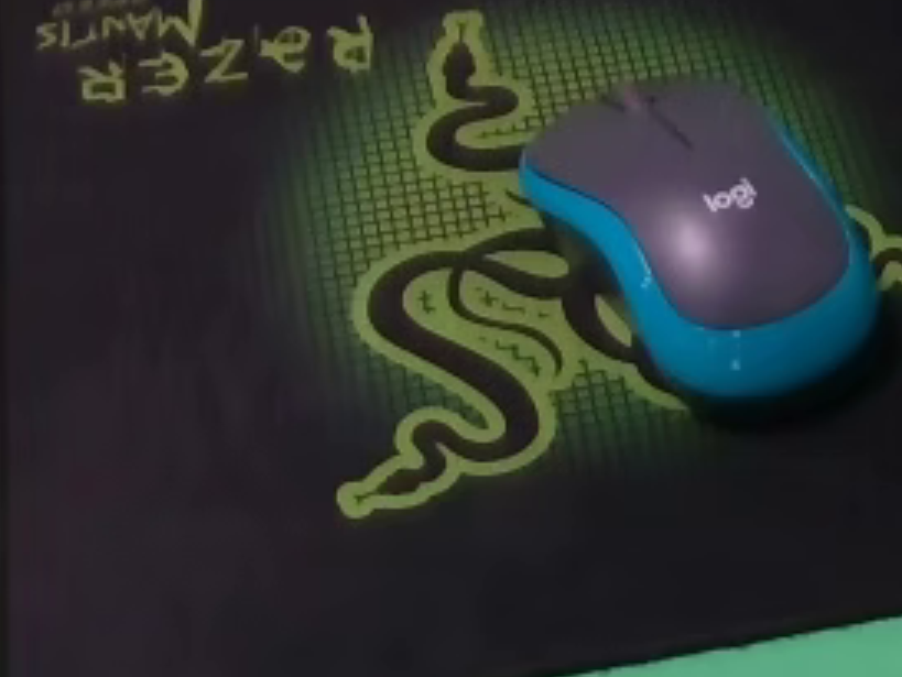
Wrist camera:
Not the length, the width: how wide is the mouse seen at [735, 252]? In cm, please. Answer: 5.1 centimeters
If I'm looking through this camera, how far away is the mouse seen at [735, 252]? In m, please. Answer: 0.417 meters
